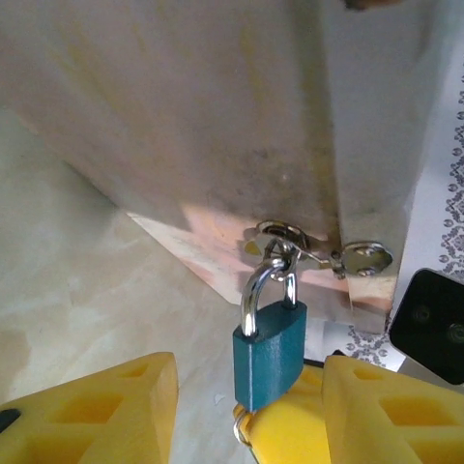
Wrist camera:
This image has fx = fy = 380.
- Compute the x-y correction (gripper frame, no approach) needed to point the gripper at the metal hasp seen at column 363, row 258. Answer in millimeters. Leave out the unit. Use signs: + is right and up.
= [28, 26]
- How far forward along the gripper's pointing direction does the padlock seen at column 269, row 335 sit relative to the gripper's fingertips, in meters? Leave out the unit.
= 0.012
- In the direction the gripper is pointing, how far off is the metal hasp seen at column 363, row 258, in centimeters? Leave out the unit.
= 1.3
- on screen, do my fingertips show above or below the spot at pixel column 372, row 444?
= above
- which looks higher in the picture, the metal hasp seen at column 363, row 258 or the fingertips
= the metal hasp seen at column 363, row 258
